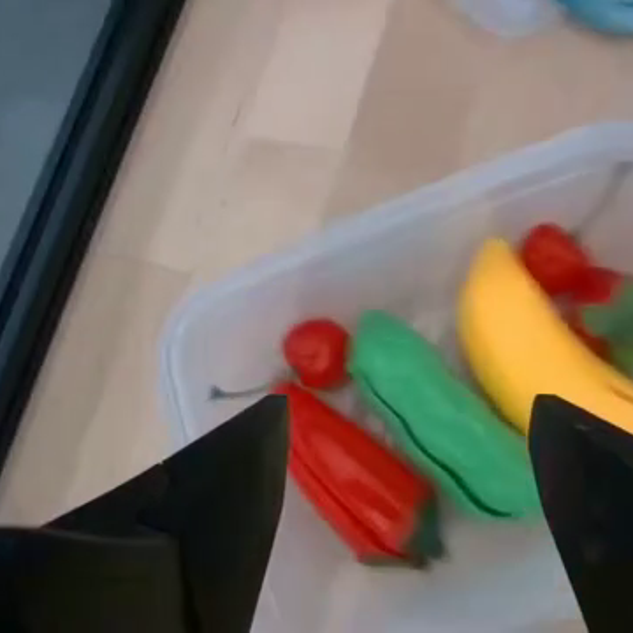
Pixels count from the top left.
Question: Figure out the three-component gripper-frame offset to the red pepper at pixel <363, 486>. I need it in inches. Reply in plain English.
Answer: To get to the red pepper at pixel <363, 486>: 0.4 in left, 2.2 in down and 2.3 in forward.

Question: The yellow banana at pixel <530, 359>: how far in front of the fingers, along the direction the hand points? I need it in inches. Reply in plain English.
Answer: 2.7 in.

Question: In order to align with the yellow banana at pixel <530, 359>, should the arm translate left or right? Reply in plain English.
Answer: For the yellow banana at pixel <530, 359>, it's right.

